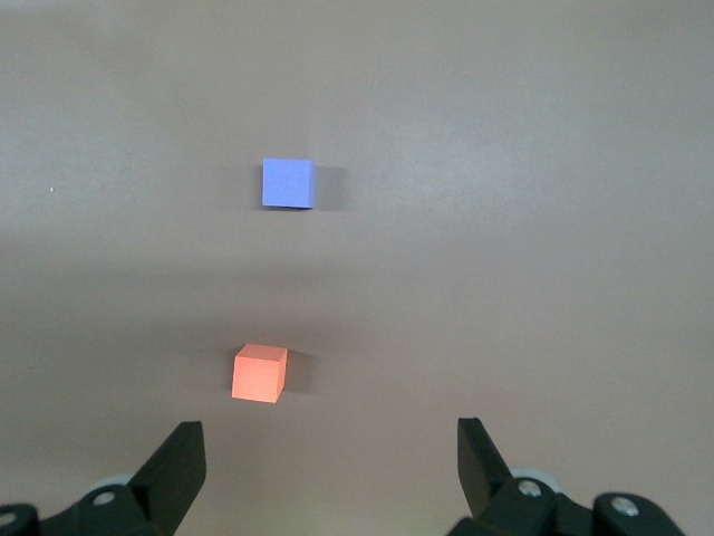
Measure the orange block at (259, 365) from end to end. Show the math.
Actual span: about 7.8 cm
Edges: (256, 399), (262, 345)
Span in pixels = sqrt((262 - 256)^2 + (399 - 345)^2) = 54 px
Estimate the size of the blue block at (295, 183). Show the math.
Actual span: about 6.3 cm
Edges: (263, 182), (313, 184)
Span in pixels = sqrt((313 - 263)^2 + (184 - 182)^2) = 50 px
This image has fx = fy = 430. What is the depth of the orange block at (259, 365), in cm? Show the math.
Depth = focal length * actual span / span in pixels = 430 * 7.8 / 54 = 62.1 cm
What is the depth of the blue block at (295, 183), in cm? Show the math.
Depth = focal length * actual span / span in pixels = 430 * 6.3 / 50 = 54.2 cm
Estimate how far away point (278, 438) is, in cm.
66.7
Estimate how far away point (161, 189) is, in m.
0.614
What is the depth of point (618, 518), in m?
0.092
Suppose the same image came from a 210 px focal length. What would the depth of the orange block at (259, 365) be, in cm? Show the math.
Depth = focal length * actual span / span in pixels = 210 * 7.8 / 54 = 30.3 cm
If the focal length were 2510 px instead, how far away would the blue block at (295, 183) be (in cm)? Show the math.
Depth = focal length * actual span / span in pixels = 2510 * 6.3 / 50 = 316.3 cm
